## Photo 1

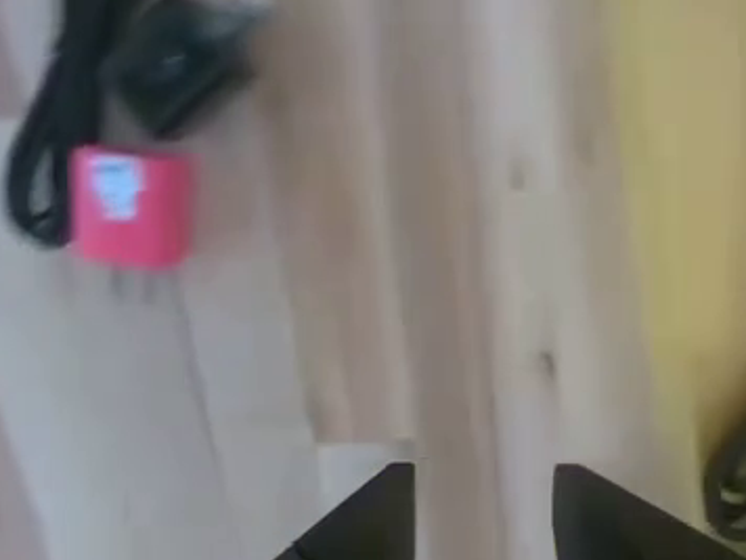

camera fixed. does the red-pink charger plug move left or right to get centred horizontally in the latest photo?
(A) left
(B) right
B
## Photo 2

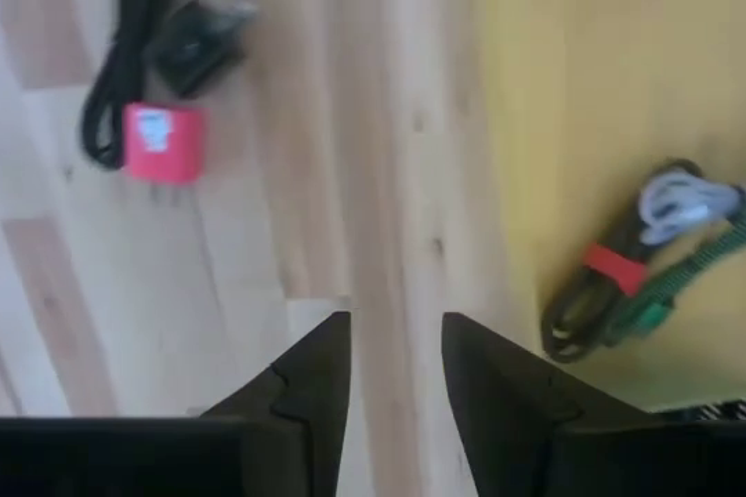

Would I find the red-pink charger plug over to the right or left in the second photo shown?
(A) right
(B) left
B
